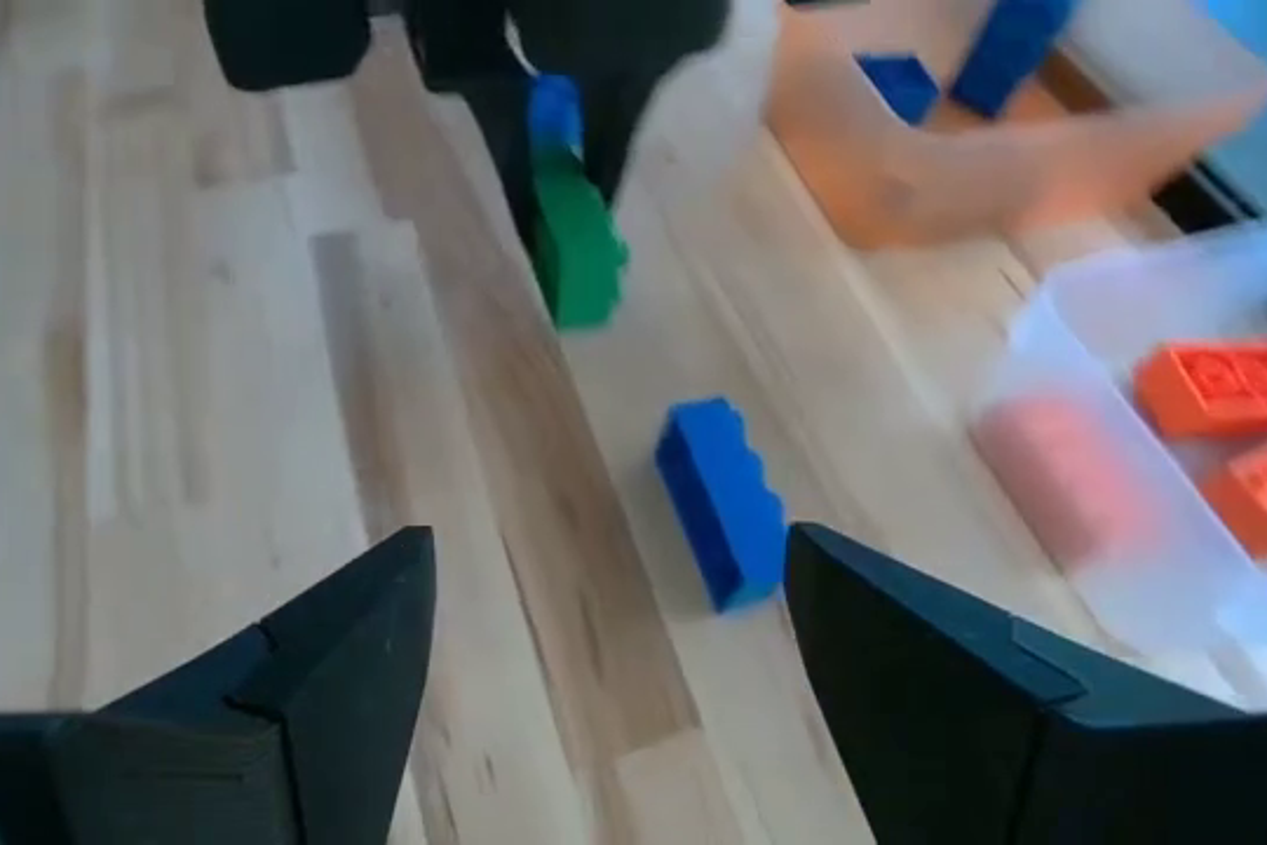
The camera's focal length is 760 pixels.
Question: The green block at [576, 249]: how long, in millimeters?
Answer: 58

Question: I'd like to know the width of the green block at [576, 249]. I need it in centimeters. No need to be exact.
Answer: 3

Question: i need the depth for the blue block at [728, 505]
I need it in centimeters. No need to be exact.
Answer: 24

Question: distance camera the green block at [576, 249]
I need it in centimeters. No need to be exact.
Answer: 26

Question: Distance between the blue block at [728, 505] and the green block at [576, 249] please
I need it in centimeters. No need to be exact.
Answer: 10

